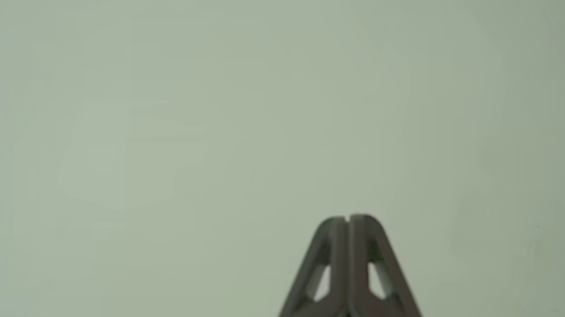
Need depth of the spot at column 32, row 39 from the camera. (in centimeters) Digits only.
61.4
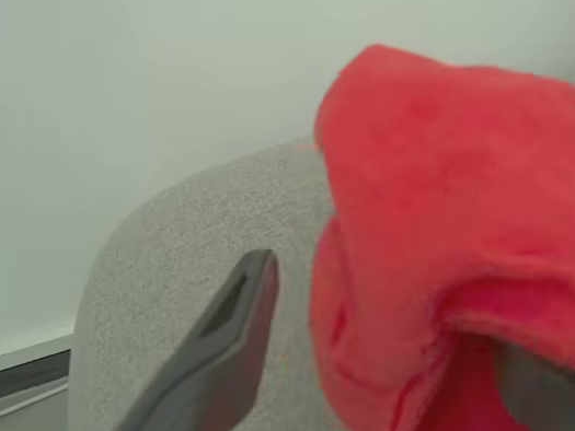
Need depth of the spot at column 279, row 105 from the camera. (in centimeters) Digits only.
48.6
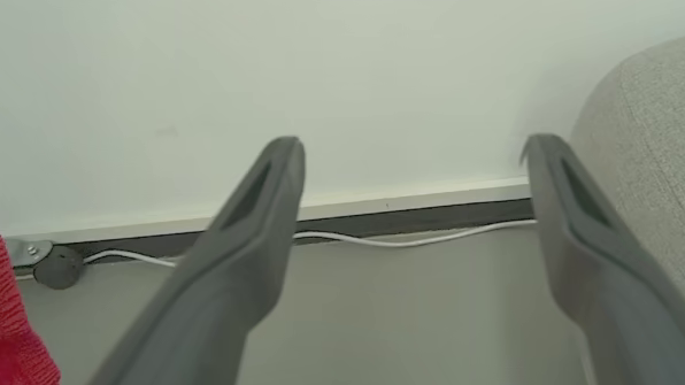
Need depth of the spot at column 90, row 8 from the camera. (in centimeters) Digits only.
57.9
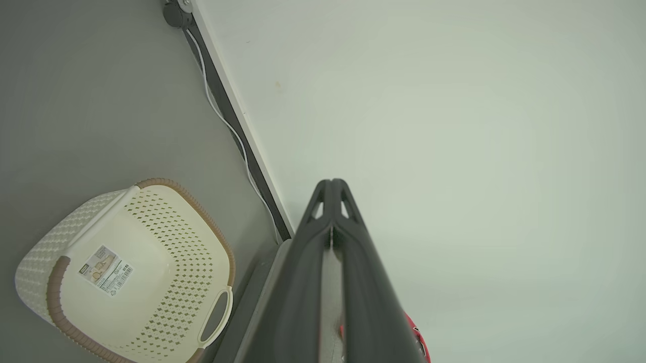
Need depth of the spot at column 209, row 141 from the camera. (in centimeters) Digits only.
65.1
